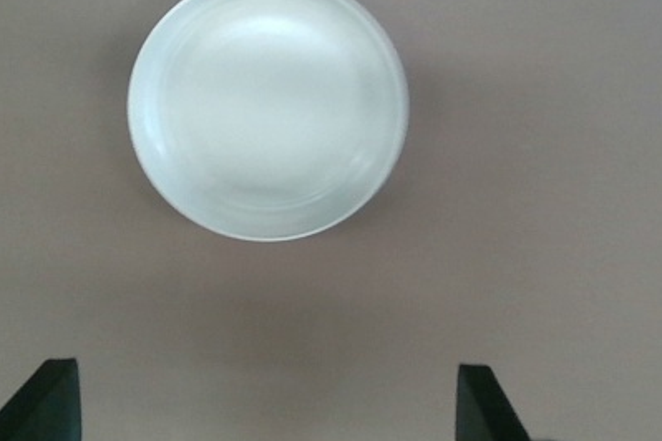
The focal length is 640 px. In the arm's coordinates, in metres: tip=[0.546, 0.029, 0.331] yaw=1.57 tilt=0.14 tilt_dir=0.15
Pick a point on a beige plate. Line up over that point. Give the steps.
Beige plate: at (269, 105)
Going straight down, the gripper lands at: (286, 111)
Gap right in the image ≈ -0.013 m
Gap up in the image ≈ 0.004 m
Image right, in the arm's axes = (cos(yaw), sin(yaw)) = (cos(1.57), sin(1.57)) = (0.001, 1.000)
Image up, in the arm's axes = (-sin(yaw), cos(yaw)) = (-1.000, 0.001)
Move = gap right · image right + gap up · image up = -0.013 · (0.001, 1.000) + 0.004 · (-1.000, 0.001) = (-0.004, -0.013) m
Target = tip + move = (0.546, 0.029) + (-0.004, -0.013) = (0.542, 0.016) m
Length of the move = √((-0.004)² + (-0.013)²) = 0.014 m
Lined up before moving (within 0.02 m)? 0.014 < 0.02, so yes
